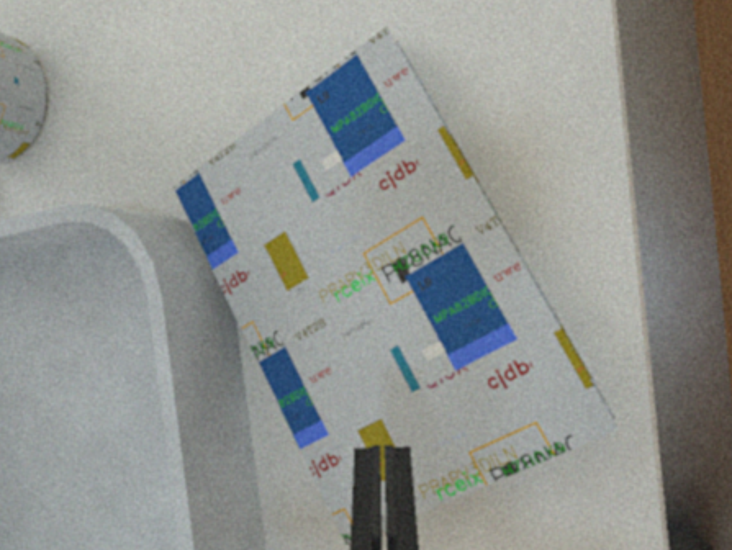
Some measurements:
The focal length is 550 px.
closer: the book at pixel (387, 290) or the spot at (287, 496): book at pixel (387, 290)
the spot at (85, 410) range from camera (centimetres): 31.3
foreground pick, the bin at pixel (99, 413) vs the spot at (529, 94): spot at (529, 94)
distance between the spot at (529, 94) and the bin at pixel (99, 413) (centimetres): 27.8
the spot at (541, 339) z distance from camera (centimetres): 21.2
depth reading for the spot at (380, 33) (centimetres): 23.4
